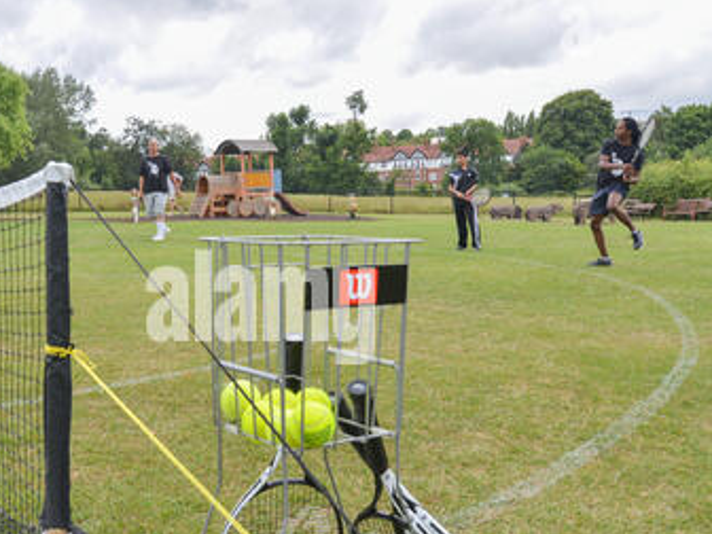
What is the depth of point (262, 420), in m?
2.734
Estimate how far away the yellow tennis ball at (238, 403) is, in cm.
294.9
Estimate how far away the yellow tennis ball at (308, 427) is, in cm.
262.1
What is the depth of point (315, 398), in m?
2.724
